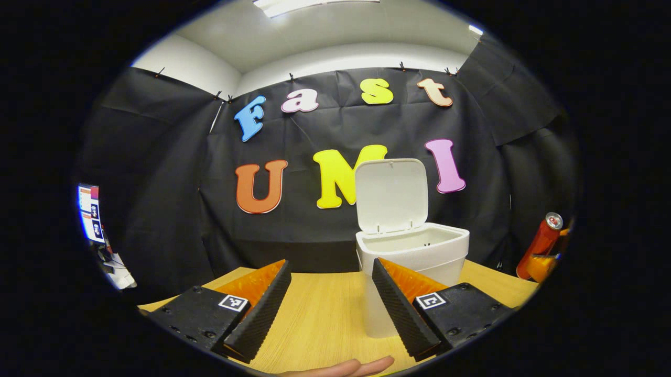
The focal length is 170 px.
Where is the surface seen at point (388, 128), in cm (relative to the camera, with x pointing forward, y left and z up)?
(73.3, -27.0, 35.8)

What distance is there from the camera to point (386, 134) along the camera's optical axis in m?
0.730

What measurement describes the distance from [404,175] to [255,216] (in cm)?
65.0

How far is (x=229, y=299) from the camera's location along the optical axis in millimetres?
61

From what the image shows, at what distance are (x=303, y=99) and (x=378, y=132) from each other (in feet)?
1.552

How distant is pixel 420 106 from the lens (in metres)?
0.707

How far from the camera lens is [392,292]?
0.089m

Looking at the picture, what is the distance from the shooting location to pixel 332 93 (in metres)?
0.792

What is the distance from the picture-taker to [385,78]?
0.764 m

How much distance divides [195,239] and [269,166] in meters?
0.591

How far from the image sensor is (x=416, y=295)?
77mm

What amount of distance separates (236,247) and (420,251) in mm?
787

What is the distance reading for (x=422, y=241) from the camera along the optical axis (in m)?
0.362

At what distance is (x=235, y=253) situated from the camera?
675 mm

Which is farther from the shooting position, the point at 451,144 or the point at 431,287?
the point at 451,144

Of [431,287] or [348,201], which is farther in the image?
[348,201]

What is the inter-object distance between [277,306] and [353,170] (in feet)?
2.179

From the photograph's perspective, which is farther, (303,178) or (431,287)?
(303,178)

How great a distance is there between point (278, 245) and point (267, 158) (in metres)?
0.473

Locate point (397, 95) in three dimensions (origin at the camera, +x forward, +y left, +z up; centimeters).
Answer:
(74.4, -36.4, 62.3)

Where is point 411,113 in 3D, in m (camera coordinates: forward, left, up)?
(0.717, -0.412, 0.470)
